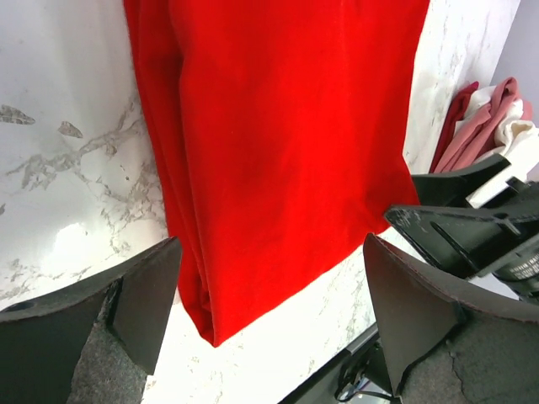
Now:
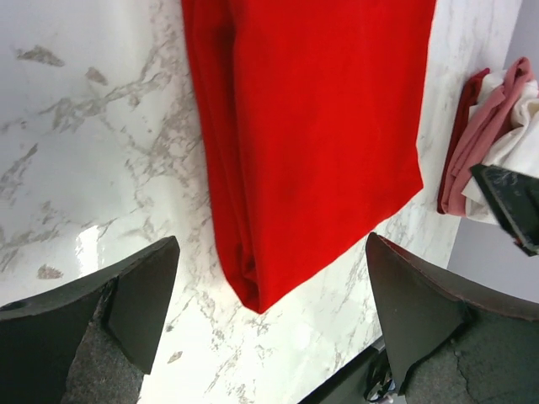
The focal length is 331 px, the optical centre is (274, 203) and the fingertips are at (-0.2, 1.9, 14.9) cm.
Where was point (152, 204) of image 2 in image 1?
[129, 248]
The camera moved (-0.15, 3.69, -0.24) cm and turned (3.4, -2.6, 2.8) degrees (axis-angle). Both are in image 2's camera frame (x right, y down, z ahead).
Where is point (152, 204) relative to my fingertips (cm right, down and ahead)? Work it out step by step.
Match in image 1: (129, 248)
Lens distortion: small
Without the rotation = (129, 248) rotated by (-3.4, 2.6, -2.8) degrees = (148, 274)
Shift in y = 274 - 204 = 70 px
Pixels from centre = 274 - 203 = 71 px
Depth = (focal length * move down - pixels from centre * move ahead) / shift = (331 * 3.69 - 71 * (-0.24)) / 70 = (1221.39 - (-17.04)) / 70 = 1238.43 / 70 = 17.7 cm
Right of the camera = (x - centre x) * depth / focal length = (152 - 274) * 17.7 / 331 = -6.5 cm
Down from the camera = (y - centre y) * depth / focal length = (204 - 203) * 17.7 / 331 = 0.1 cm
Offset = (right, down, depth) - fingertips = (-6.5, 0.1, 17.7) - (-0.2, 1.9, 14.9) = (-6.3, -1.8, 2.8) cm
Is that point where the fingertips would close? no
